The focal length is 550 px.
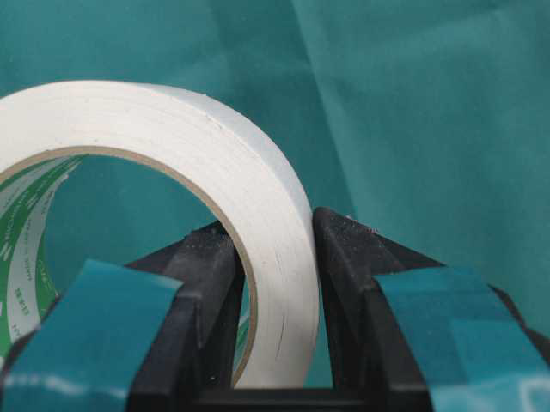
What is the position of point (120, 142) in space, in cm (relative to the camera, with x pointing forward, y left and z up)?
(11.8, 3.1, 1.3)

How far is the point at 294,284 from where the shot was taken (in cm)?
12.9

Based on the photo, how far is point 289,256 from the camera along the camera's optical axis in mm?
126

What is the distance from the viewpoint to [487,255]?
0.928 ft

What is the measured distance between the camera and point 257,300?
129 mm

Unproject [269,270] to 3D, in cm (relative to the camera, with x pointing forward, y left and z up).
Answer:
(12.7, -0.1, -1.6)

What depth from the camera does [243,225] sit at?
12.3 cm

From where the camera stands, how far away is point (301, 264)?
12.7cm

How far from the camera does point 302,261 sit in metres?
0.127

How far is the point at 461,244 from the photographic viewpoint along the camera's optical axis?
28.4cm

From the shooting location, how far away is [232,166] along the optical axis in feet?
0.394

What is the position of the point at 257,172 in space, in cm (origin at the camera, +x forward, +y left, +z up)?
(12.1, 0.2, 0.6)
